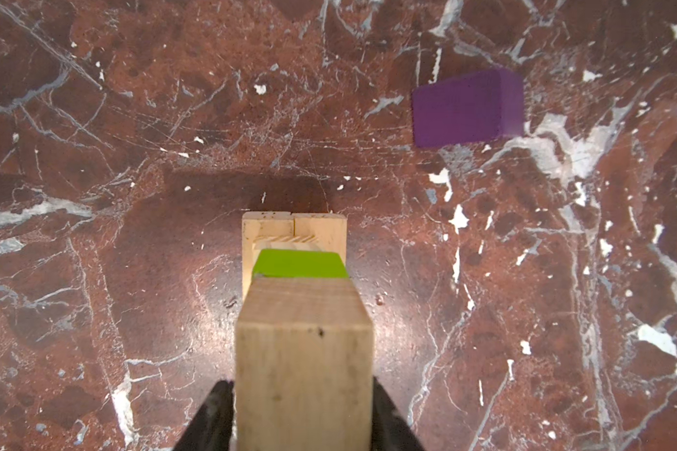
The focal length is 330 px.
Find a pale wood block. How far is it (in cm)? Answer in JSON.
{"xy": [303, 331], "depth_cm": 6.8}
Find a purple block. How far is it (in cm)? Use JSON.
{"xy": [472, 107], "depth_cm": 15.3}
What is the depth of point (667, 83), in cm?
17.1
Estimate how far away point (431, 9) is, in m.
0.17
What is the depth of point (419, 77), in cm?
17.3
